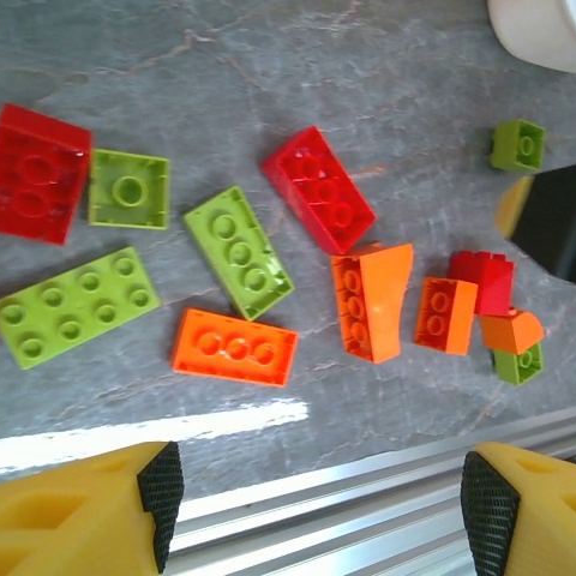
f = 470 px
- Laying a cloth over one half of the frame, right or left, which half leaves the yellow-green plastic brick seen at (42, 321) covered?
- left
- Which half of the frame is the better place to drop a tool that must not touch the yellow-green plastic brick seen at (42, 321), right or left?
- right
